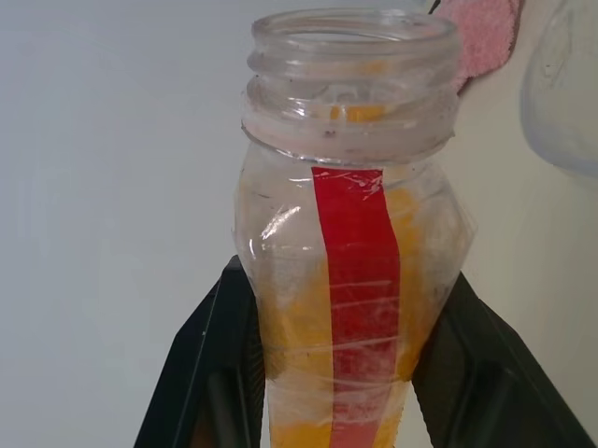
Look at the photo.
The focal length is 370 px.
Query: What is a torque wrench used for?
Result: A torque wrench is used to tighten bolts or nuts to a specific torque.
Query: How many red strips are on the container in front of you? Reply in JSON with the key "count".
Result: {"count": 1}
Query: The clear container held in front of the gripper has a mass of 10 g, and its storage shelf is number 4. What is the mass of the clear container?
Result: 10 g
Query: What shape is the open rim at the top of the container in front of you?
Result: The rim is round.
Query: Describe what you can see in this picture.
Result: A clear plastic container with orange showing through it and a strip on its front sits between the dark fingers of a gripper, with a pink fuzzy cloth and another clear object on the pale surface behind.
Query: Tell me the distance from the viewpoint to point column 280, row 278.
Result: 2.5 inches
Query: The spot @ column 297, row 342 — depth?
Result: 2.6 inches
